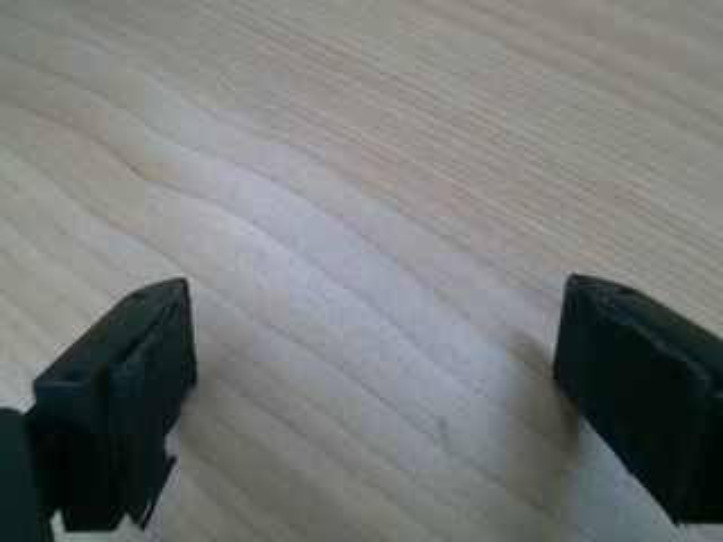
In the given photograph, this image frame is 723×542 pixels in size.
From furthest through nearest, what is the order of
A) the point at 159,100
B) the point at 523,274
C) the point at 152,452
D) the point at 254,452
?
1. the point at 159,100
2. the point at 523,274
3. the point at 254,452
4. the point at 152,452

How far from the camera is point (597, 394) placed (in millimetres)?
80

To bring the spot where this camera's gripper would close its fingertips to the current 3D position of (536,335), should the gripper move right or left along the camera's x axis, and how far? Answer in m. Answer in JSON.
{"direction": "right", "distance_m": 0.036}

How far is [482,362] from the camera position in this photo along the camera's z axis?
10.6cm

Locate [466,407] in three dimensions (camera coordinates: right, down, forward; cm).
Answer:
(2.1, 2.8, 10.1)

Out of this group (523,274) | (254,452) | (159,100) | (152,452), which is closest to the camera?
(152,452)

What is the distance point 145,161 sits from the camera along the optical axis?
12.8 cm

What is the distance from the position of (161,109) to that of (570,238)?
116 millimetres

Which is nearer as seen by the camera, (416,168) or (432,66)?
(416,168)

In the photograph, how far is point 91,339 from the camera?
6.6 cm

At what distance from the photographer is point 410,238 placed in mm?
121

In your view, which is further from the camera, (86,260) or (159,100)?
(159,100)

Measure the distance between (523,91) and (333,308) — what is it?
3.58 inches

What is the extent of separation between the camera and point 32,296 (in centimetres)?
10.7

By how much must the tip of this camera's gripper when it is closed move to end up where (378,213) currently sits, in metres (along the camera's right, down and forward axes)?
(0.002, -0.021, 0.011)

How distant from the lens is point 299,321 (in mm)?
108

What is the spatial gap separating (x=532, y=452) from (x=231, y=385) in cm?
6.1

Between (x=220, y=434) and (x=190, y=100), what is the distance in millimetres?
96

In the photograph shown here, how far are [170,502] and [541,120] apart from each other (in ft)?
0.438

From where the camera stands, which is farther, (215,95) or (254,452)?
(215,95)

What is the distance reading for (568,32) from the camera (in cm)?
16.3

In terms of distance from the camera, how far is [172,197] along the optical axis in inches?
4.84

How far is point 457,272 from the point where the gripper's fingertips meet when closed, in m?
0.021

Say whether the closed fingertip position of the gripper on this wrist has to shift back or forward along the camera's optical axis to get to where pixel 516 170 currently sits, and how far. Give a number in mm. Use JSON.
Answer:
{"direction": "forward", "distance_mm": 21}

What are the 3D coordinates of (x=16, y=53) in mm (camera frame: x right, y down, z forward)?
(-108, -69, 147)

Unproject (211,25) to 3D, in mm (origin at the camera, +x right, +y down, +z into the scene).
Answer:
(-49, -80, 157)
